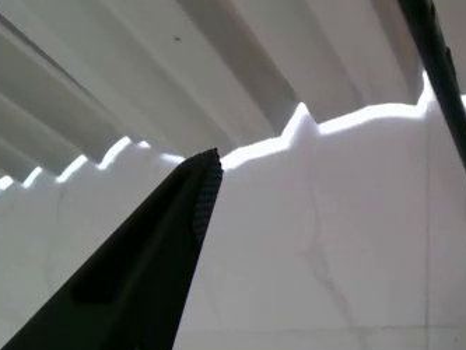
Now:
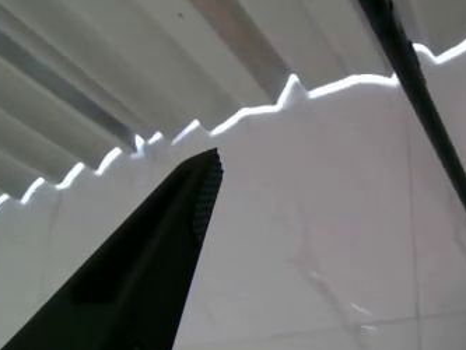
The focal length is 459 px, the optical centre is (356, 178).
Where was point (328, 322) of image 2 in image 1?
[334, 324]
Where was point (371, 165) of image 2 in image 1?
[387, 166]
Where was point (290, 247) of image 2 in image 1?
[299, 243]
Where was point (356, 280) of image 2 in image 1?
[365, 283]
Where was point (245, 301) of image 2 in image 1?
[250, 296]
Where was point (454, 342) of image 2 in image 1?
out of view
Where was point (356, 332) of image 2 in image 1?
[362, 337]
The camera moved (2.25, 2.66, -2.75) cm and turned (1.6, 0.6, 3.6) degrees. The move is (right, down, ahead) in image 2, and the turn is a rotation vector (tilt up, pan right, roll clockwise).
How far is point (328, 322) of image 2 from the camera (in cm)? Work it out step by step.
In image 1: (334, 324)
Lens distortion: small
Corrected for the turn = (334, 324) rotated by (-1.6, -0.6, -3.6) degrees = (339, 340)
Disparity in y = 340 - 322 = 18 px
Pixels from centre = 340 - 178 = 162 px
Depth = (focal length * move down - pixels from centre * move ahead) / disparity = (459 * 2.66 - 162 * (-2.75)) / 18 = (1220.94 - (-445.5)) / 18 = 1666.44 / 18 = 92.6 cm
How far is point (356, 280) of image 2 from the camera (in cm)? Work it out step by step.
In image 1: (365, 283)
Lens distortion: small
Corrected for the turn = (365, 283) rotated by (-1.6, -0.6, -3.6) degrees = (367, 296)
Disparity in y = 296 - 280 = 16 px
Pixels from centre = 296 - 178 = 118 px
Depth = (focal length * move down - pixels from centre * move ahead) / disparity = (459 * 2.66 - 118 * (-2.75)) / 16 = (1220.94 - (-324.5)) / 16 = 1545.44 / 16 = 96.6 cm
